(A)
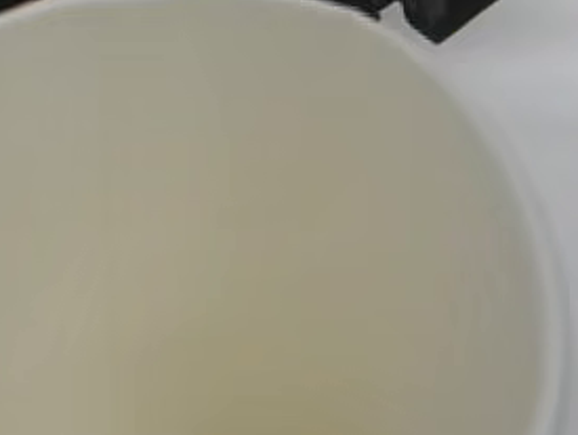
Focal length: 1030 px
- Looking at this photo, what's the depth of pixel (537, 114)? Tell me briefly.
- Measured from the camera, pixel (537, 114) is 331 mm away.
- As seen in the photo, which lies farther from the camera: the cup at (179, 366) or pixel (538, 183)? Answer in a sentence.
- Checking the cup at (179, 366) against pixel (538, 183), the farther from the camera turns out to be pixel (538, 183).
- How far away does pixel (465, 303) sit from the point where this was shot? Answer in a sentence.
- Seen from the camera, pixel (465, 303) lies at a depth of 106 mm.
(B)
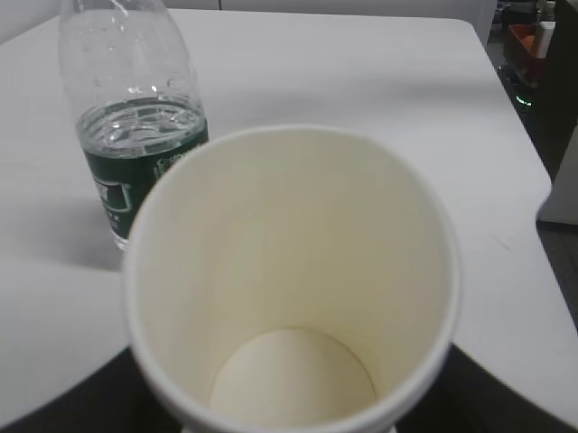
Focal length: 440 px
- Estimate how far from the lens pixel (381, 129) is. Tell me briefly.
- The distance between the lens and pixel (381, 129) is 386 mm.
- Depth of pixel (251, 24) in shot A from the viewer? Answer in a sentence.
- Seen from the camera, pixel (251, 24) in shot A lies at a depth of 110 mm.
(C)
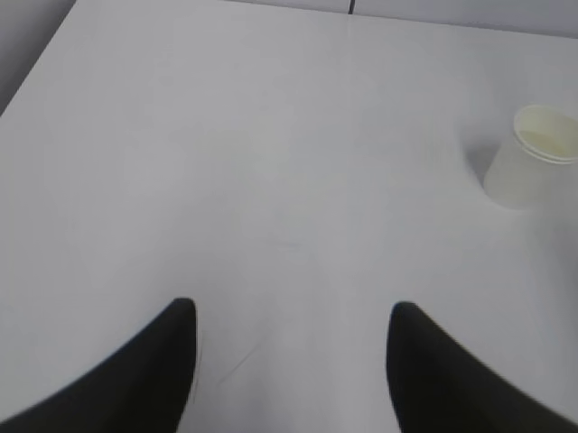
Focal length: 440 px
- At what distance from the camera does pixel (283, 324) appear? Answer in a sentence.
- From the viewpoint of this photo, pixel (283, 324) is 354 mm away.
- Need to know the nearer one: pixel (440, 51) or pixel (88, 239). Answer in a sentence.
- In this photo, of pixel (440, 51) and pixel (88, 239), the one closer to the camera is pixel (88, 239).
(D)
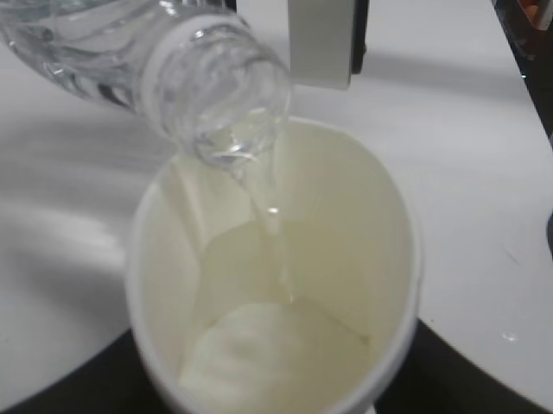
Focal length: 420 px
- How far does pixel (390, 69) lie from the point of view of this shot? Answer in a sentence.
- Judging by eye, pixel (390, 69) is 381 mm from the camera.
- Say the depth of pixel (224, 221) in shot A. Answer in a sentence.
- The z-distance from the camera to pixel (224, 221) in shot A is 127 mm.
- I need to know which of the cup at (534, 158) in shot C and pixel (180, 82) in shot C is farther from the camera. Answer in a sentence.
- Of the pair the cup at (534, 158) in shot C and pixel (180, 82) in shot C, the one farther out is pixel (180, 82) in shot C.
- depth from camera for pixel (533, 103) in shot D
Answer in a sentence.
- The z-distance from the camera to pixel (533, 103) in shot D is 354 mm.
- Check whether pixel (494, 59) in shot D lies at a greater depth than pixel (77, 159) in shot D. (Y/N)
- Y
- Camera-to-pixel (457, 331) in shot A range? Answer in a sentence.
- In camera coordinates, pixel (457, 331) in shot A has a depth of 108 mm.
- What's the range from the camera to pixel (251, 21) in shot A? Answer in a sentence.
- Measured from the camera, pixel (251, 21) in shot A is 109 mm away.
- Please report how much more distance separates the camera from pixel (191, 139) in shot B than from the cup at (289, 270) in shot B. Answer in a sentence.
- From the camera, pixel (191, 139) in shot B is more distant than the cup at (289, 270) in shot B by 74 mm.
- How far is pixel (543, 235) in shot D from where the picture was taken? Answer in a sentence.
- The camera sees pixel (543, 235) in shot D at a depth of 241 mm.
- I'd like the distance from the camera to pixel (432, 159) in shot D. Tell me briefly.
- The depth of pixel (432, 159) in shot D is 287 mm.
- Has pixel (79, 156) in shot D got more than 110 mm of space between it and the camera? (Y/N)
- Y
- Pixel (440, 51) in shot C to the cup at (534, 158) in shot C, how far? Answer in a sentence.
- The estimated distance from the cup at (534, 158) in shot C to pixel (440, 51) in shot C is 273 mm.
